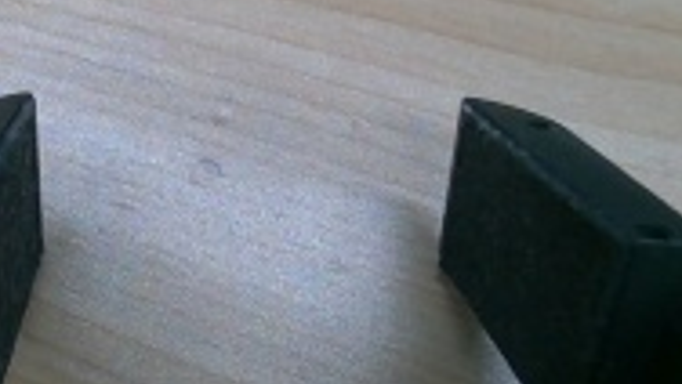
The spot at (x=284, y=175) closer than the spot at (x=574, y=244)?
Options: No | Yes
No
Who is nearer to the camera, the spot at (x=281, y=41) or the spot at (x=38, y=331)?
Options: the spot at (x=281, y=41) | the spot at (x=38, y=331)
the spot at (x=38, y=331)
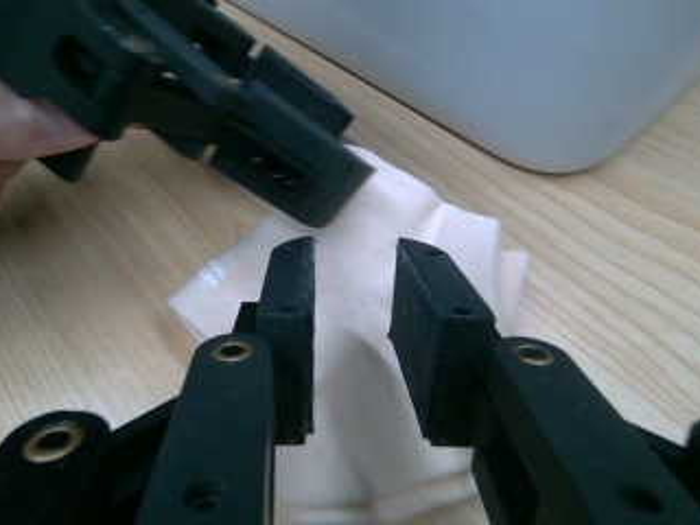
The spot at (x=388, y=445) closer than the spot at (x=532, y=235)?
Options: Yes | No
Yes
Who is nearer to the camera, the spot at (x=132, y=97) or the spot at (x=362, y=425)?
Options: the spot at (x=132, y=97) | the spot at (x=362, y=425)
the spot at (x=132, y=97)
